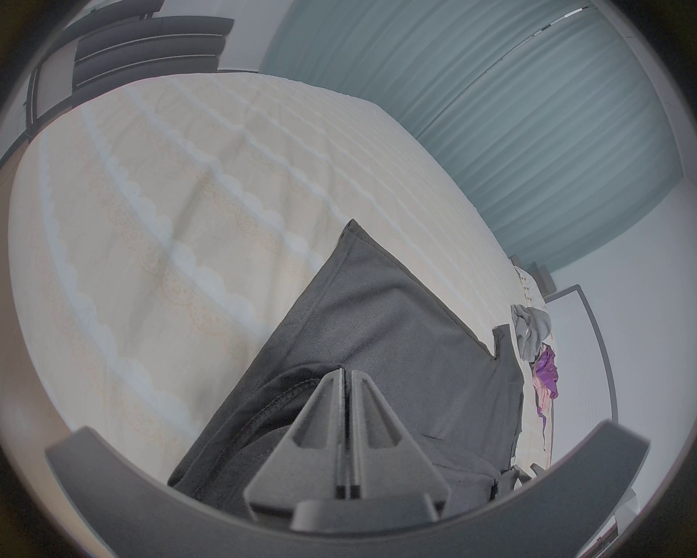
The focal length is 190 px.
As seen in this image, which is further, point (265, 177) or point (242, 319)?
point (265, 177)

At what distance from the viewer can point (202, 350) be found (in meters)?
0.094

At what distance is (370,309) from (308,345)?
0.228 feet

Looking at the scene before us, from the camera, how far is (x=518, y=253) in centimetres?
134.4

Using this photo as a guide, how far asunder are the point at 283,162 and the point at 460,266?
384 mm

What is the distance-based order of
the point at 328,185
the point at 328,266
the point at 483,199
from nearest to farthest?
the point at 328,266 → the point at 328,185 → the point at 483,199

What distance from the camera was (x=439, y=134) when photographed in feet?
3.482

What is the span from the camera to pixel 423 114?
1.014 m

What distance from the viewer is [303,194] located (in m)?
0.194

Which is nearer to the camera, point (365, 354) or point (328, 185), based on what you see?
point (365, 354)

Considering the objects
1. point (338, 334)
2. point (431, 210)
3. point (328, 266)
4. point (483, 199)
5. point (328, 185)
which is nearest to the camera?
point (338, 334)

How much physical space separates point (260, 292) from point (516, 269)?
168.6 centimetres

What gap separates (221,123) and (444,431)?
18.11 inches

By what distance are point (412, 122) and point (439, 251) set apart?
1.351 metres

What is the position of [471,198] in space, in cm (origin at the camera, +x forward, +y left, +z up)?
(126.4, -98.4, 63.8)

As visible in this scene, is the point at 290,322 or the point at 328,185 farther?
the point at 328,185

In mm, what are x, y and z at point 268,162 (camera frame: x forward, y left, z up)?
(186, 90, 134)

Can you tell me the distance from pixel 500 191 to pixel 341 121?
55.90 inches

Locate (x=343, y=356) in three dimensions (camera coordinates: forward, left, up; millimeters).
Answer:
(141, 3, -61)

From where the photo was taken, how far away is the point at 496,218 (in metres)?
1.258

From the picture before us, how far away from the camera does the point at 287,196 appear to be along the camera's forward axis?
18.0 cm

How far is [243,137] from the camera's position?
17.9cm

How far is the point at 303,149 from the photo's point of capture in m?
0.234
